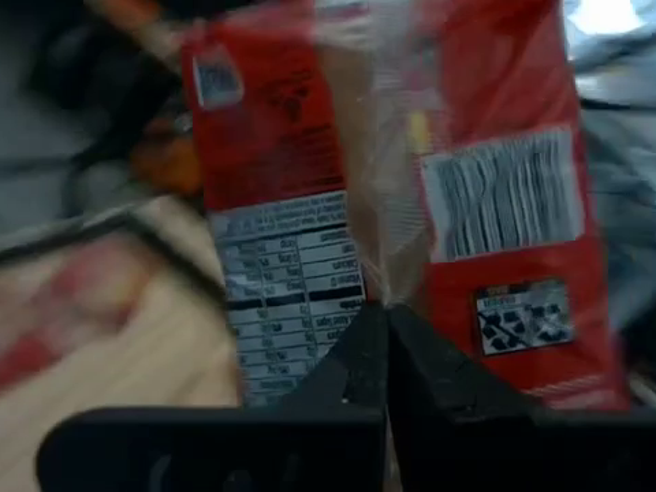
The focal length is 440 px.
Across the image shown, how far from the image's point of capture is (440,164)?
122 mm

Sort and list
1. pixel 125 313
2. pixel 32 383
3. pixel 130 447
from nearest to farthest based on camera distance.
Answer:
1. pixel 130 447
2. pixel 32 383
3. pixel 125 313

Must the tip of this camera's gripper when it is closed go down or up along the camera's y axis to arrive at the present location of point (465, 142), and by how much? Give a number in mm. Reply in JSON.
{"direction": "up", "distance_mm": 49}

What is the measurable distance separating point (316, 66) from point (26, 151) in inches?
105.09

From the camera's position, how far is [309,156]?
126mm

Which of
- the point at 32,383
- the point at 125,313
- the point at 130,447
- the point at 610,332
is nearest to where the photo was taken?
the point at 130,447

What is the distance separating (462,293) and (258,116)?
0.076 metres

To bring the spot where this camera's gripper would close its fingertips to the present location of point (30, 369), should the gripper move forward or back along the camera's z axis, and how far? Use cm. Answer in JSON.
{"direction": "forward", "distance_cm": 33.6}

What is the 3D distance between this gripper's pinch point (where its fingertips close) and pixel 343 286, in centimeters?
2.0

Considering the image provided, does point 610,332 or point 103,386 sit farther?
point 103,386

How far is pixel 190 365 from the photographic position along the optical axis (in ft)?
1.955

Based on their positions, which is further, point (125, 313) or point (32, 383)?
point (125, 313)

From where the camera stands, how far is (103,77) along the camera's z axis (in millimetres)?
2845

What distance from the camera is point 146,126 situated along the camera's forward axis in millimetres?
2863

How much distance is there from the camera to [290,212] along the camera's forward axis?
12.7 cm

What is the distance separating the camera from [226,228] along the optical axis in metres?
0.130

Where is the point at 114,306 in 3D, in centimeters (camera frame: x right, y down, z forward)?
(-27.9, 8.0, 58.8)

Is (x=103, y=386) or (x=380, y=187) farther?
(x=103, y=386)

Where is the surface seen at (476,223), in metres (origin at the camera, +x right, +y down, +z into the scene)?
(0.041, -0.006, 0.119)

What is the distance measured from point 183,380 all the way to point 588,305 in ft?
1.778

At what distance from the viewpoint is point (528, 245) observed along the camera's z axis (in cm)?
11.6

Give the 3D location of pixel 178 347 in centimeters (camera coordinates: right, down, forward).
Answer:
(-20.2, 13.8, 60.6)

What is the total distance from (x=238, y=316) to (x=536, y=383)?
0.084 metres

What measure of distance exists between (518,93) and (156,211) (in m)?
0.820

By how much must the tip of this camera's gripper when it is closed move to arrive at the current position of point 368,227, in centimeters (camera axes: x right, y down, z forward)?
(-0.4, -2.5, 1.3)

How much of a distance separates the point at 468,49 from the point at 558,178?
4.4cm

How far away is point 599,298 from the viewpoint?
0.113m
